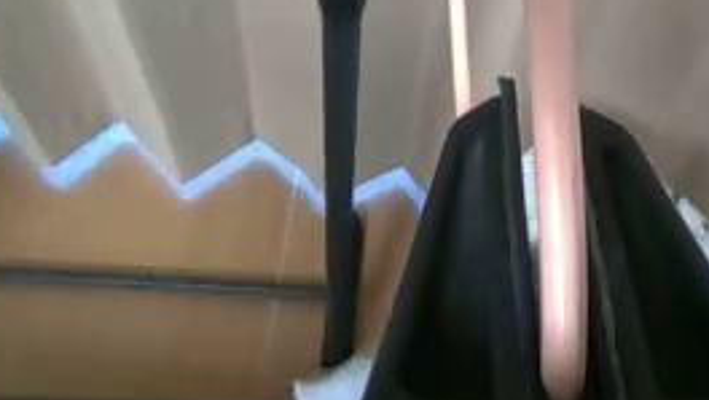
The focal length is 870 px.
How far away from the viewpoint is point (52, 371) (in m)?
1.071

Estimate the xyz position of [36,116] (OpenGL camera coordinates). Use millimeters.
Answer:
(-354, 95, -1046)

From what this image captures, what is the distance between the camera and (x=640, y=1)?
86.4cm

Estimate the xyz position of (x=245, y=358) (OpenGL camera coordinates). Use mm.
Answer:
(-124, -188, -1077)

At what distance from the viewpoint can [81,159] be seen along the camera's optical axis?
3.831 ft

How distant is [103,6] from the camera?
90.6 cm

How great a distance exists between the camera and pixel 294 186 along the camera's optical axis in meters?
1.162

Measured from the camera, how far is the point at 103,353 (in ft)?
3.541

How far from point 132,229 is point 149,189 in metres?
0.056

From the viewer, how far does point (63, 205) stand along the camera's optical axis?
3.765 ft

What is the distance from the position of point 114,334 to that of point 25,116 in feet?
0.890

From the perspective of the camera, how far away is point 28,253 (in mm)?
1126

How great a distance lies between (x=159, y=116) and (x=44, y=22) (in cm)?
17.5

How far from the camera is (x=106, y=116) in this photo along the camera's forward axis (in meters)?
1.126

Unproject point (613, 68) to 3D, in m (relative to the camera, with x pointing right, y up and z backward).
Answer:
(0.301, 0.152, -0.979)
